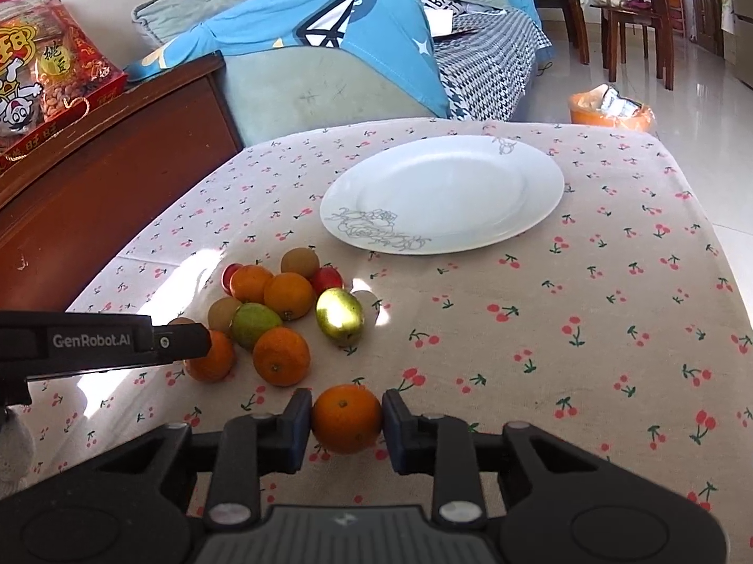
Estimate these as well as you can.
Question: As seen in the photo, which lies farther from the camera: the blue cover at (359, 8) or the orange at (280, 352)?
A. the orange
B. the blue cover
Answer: B. the blue cover

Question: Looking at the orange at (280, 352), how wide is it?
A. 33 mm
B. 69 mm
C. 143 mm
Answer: A. 33 mm

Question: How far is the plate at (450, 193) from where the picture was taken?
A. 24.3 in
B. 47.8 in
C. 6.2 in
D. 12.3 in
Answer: D. 12.3 in

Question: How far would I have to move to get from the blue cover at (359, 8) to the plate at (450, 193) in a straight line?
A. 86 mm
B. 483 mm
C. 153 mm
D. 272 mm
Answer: D. 272 mm

